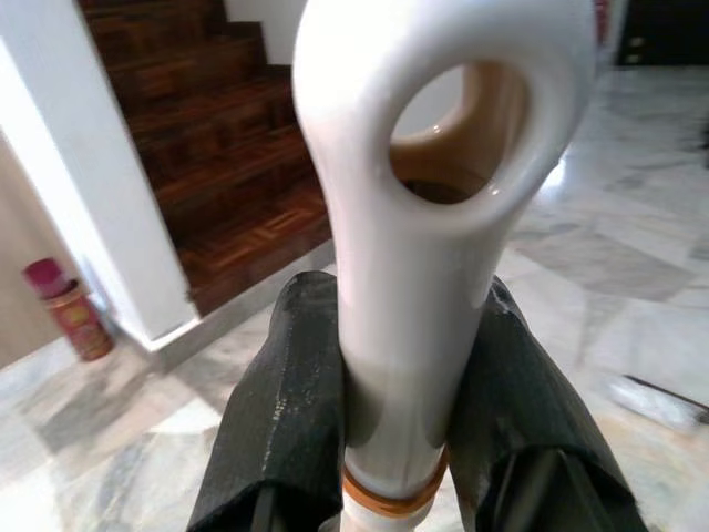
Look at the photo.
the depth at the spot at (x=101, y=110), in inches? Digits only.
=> 35.9
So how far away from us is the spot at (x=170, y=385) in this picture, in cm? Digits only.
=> 114.6
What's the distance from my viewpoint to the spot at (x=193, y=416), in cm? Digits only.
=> 105.0
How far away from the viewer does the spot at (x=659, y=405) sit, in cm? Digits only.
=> 89.1
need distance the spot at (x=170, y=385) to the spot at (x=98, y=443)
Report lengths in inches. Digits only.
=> 7.7
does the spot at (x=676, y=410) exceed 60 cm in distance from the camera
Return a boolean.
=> True
